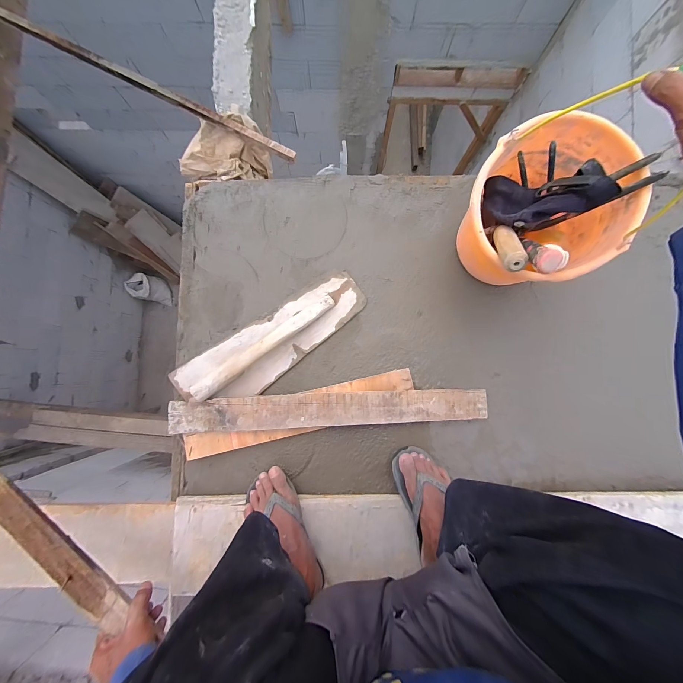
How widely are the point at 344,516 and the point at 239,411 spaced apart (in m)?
0.315

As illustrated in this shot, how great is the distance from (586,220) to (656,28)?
48.29 inches

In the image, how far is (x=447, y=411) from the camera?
0.659 m

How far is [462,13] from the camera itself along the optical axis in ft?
5.026

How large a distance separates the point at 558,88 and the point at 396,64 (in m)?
0.943

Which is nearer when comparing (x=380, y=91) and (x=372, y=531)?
(x=372, y=531)

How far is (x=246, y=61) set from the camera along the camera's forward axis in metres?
0.839

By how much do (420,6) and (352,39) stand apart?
1.282 feet

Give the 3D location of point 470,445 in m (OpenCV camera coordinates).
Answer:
(0.291, 0.235, 0.652)

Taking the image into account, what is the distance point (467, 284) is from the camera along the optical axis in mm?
704

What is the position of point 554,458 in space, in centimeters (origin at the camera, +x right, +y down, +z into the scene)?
(44.6, 24.5, 60.4)

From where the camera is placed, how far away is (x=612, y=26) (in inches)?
48.46

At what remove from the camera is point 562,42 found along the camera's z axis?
1508mm

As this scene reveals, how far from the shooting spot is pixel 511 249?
1.490 feet

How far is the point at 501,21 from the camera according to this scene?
5.096 ft

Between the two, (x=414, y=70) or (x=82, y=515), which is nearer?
(x=82, y=515)

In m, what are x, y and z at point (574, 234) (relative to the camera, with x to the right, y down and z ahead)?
(0.487, -0.224, 0.603)

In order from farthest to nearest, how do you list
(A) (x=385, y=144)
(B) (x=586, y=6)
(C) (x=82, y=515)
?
(A) (x=385, y=144)
(B) (x=586, y=6)
(C) (x=82, y=515)

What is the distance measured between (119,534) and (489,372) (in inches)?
35.20

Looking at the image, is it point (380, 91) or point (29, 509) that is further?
point (380, 91)

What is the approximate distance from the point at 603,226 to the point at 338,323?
1.809 feet

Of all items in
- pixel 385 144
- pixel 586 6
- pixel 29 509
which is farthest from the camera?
pixel 385 144

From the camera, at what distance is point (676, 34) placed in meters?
0.992
